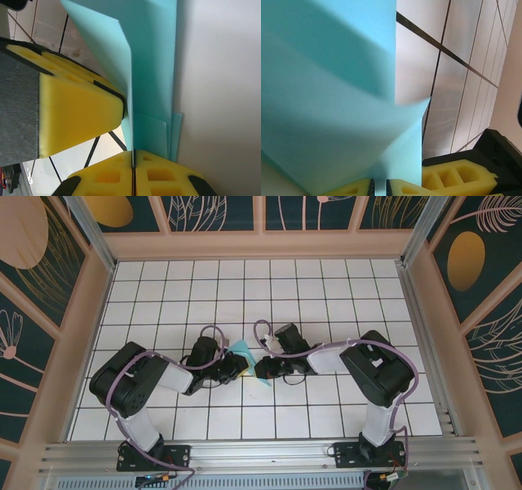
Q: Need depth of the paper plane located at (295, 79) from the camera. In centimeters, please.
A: 5.9 cm.
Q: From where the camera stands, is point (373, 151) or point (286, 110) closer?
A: Point (286, 110).
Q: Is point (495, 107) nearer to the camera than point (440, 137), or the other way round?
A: Point (440, 137).
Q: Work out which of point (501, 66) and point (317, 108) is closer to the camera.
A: Point (317, 108).
